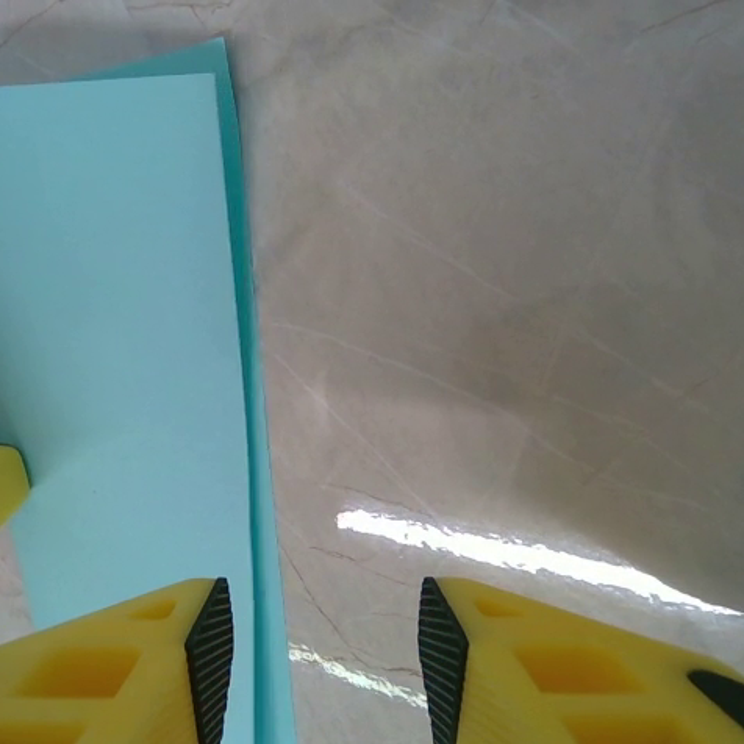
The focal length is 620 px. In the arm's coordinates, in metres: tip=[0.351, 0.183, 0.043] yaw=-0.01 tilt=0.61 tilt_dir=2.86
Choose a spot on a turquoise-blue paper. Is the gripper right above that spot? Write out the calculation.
Turquoise-blue paper: pixel (91, 194)
Spot straight below the gripper: (415, 517)
Offset right in the image ≈ -0.078 m
Offset up in the image ≈ 0.060 m
Image right, in the arm's axes = (cos(yaw), sin(yaw)) = (cos(-0.01), sin(-0.01)) = (1.000, -0.010)
Image up, in the arm's axes = (-sin(yaw), cos(yaw)) = (0.010, 1.000)
Move = offset right × image right + offset up × image up = -0.078 × (1.000, -0.010) + 0.060 × (0.010, 1.000) = (-0.077, 0.061) m
Target = tip + move = (0.351, 0.183) + (-0.077, 0.061) = (0.274, 0.244) m
Length of the move = √((-0.077)² + 0.061²) = 0.098 m
Lined up (within 0.02 m)? 0.098 ≥ 0.02, so no
